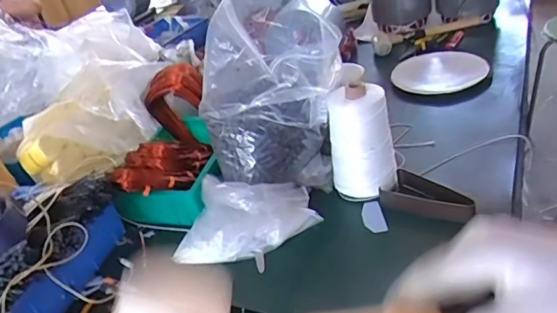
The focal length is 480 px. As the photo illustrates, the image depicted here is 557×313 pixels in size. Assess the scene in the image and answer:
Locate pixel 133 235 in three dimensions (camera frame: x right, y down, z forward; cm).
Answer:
(-24.0, 13.1, 80.1)

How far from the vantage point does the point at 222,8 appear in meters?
0.666

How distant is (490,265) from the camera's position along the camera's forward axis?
0.267 meters

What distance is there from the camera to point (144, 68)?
3.056 ft

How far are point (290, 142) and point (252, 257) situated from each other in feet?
0.585

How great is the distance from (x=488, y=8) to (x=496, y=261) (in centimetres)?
126.7

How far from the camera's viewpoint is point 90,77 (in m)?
0.932

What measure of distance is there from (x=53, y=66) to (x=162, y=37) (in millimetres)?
799

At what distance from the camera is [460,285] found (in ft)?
0.878

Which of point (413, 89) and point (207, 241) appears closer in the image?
point (207, 241)

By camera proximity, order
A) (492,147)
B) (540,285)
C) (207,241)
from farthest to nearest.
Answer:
(492,147), (207,241), (540,285)

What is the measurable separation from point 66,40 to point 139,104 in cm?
24.6

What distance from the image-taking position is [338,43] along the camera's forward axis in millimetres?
701

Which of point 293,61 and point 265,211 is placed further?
point 265,211

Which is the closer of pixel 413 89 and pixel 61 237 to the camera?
pixel 61 237

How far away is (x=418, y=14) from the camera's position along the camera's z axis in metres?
1.633

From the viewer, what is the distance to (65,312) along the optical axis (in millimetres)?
662

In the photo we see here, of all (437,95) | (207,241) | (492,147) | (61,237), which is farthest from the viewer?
(437,95)

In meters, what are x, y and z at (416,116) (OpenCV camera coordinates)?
(0.268, -0.077, 0.935)

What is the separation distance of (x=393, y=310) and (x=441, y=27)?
1.161 m

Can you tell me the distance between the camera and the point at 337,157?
737 millimetres

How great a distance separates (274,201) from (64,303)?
0.320 metres

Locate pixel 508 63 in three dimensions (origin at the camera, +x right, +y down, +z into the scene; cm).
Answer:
(52.2, -21.1, 109.6)
